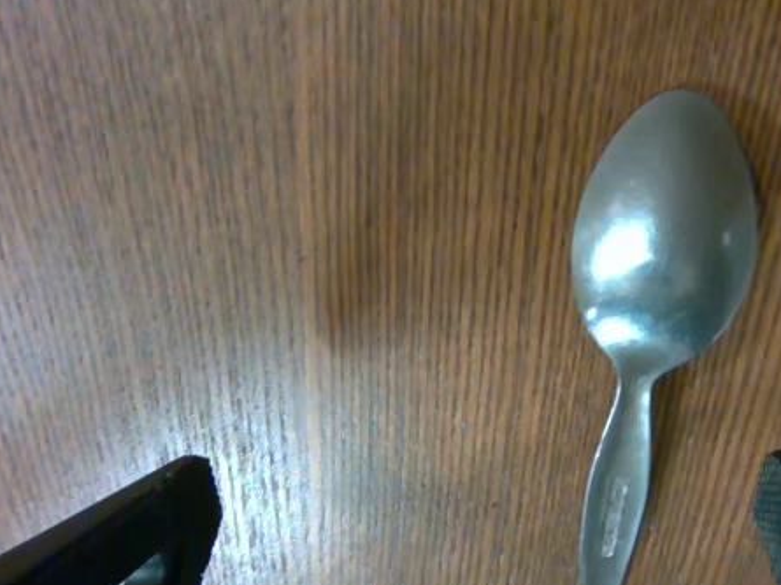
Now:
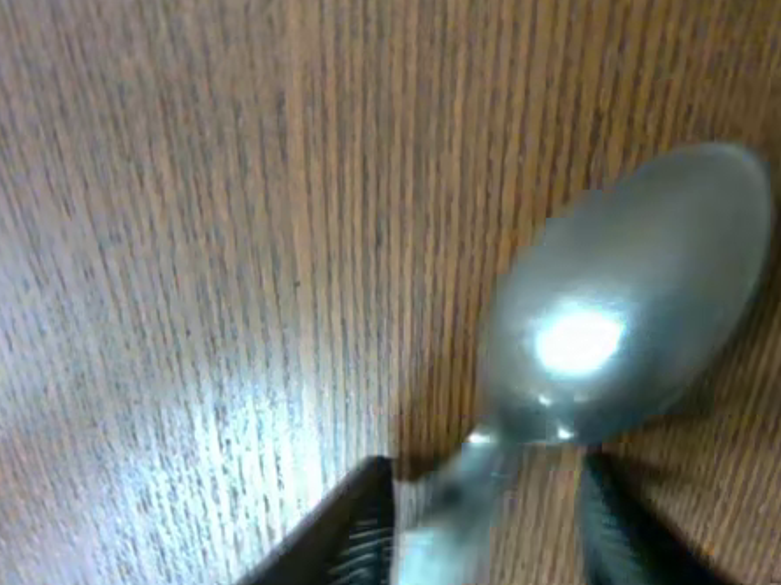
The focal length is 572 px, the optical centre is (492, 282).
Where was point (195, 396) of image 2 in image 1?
[212, 360]
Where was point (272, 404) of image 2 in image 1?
[279, 366]
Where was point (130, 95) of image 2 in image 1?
[168, 106]
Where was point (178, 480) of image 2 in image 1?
[193, 438]
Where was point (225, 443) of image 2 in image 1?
[236, 402]
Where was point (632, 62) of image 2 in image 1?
[565, 77]
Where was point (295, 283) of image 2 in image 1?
[300, 258]
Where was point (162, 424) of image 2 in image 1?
[181, 387]
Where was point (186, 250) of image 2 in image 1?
[209, 232]
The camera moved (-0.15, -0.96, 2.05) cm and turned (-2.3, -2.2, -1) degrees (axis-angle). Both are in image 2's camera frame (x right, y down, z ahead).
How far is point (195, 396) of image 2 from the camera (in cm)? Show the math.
Same point in image 1: (212, 360)
Lens distortion: small
Without the rotation = (212, 360) rotated by (2.3, 2.2, 1) degrees = (239, 331)
Shift in y = 331 - 396 = -65 px
Pixels from centre = 331 - 282 = 49 px
Depth = (focal length * move down - pixels from centre * move ahead) / shift = (572 * (-0.96) - 49 * 2.05) / (-65) = (-549.12 - 100.45) / (-65) = -649.57 / (-65) = 10.0 cm
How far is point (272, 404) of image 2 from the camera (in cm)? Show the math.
Same point in image 1: (279, 366)
Lens distortion: small
Without the rotation = (279, 366) rotated by (2.3, 2.2, 1) degrees = (303, 338)
Shift in y = 338 - 404 = -66 px
Pixels from centre = 338 - 282 = 56 px
Depth = (focal length * move down - pixels from centre * move ahead) / shift = (572 * (-0.96) - 56 * 2.05) / (-66) = (-549.12 - 114.8) / (-66) = -663.92 / (-66) = 10.1 cm
